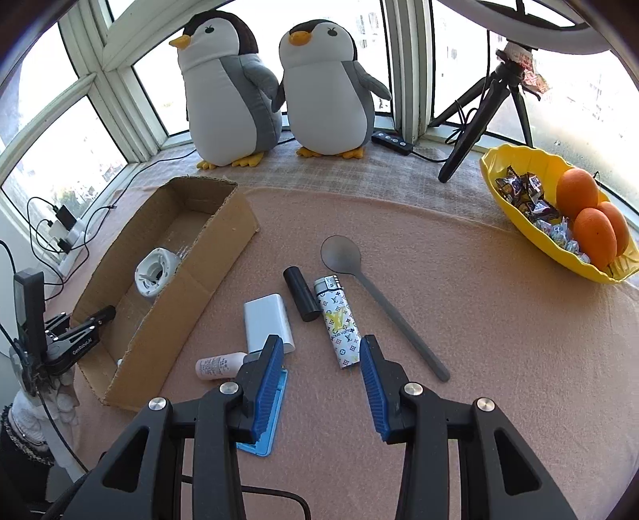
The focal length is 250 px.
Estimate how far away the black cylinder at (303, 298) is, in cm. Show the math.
Actual span: about 5.4 cm
Endpoints: (288, 267), (314, 320)
Span in the image = sqrt((314 - 288)^2 + (320 - 267)^2) = 59 px
Distance from the camera = focal length * actual span / span in the image = 250 * 5.4 / 59 = 22.9 cm
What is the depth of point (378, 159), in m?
0.320
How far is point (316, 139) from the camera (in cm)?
31.5
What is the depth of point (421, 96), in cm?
26.6
